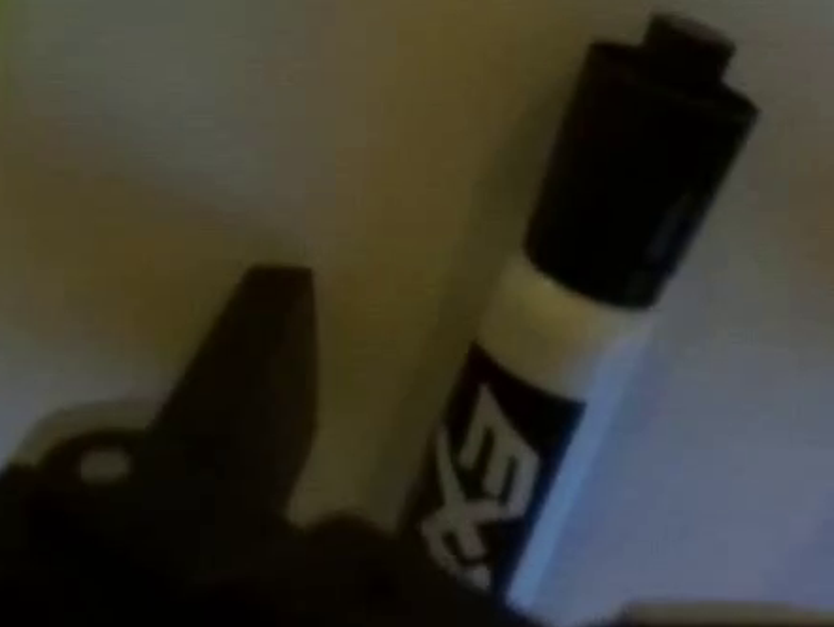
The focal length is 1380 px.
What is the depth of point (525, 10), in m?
0.152
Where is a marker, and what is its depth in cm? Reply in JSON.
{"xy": [661, 118], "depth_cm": 14.3}
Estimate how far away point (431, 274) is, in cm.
16.3
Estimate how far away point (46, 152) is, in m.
0.151
